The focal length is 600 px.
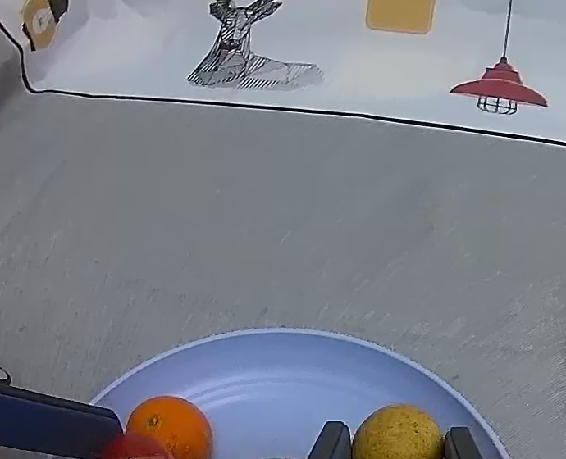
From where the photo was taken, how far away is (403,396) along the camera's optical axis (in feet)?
0.856

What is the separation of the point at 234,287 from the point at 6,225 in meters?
0.195

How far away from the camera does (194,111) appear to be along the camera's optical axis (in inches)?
20.27

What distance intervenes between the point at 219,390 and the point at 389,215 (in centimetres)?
16.5

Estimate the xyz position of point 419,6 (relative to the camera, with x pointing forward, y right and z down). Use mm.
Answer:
(534, 119, -210)

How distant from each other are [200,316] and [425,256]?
0.133 meters

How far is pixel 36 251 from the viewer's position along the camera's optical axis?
15.52 inches

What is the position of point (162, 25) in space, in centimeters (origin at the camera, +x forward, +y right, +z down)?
(62.6, -13.4, -21.8)

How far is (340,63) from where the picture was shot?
21.45 inches

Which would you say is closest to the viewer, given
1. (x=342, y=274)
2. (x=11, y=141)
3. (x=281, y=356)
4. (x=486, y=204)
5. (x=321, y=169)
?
(x=281, y=356)

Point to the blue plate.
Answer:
[273, 370]

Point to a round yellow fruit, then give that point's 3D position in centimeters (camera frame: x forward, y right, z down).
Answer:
[398, 452], at (12.6, 2.4, 4.9)

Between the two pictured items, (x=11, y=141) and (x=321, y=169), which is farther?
(x=11, y=141)

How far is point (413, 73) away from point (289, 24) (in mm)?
134

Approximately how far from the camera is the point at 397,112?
484mm

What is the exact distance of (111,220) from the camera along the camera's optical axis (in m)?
0.410

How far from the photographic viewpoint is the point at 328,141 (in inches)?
18.01

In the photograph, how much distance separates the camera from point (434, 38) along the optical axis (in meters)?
0.530

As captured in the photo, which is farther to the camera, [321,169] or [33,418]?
[321,169]
